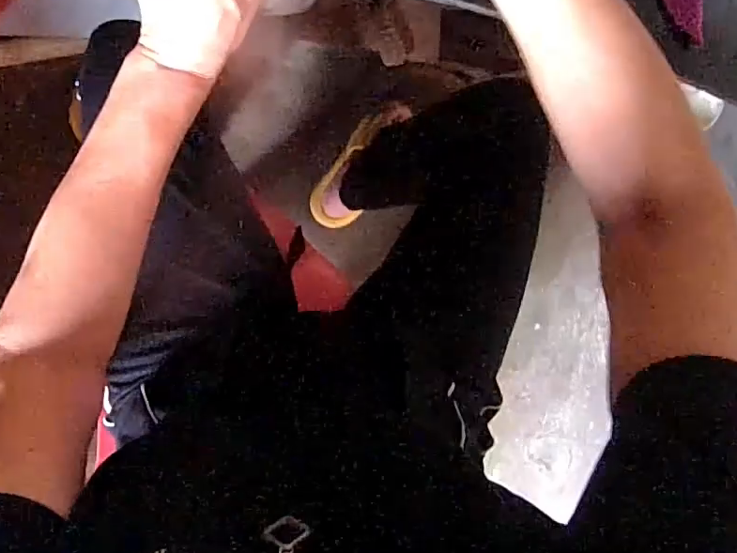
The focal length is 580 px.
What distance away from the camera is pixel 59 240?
303mm

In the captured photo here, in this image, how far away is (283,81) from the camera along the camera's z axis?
0.97 meters

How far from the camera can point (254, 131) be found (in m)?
0.98

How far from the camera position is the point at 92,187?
1.018ft

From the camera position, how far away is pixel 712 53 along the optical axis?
1.461 ft

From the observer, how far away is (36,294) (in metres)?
0.30

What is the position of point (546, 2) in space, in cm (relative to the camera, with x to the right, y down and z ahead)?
(9.3, -12.9, 25.1)

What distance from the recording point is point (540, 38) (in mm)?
266

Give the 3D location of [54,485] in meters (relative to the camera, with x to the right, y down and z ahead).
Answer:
(-0.152, 0.110, 0.248)

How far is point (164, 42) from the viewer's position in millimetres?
321

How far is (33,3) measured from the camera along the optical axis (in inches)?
24.39
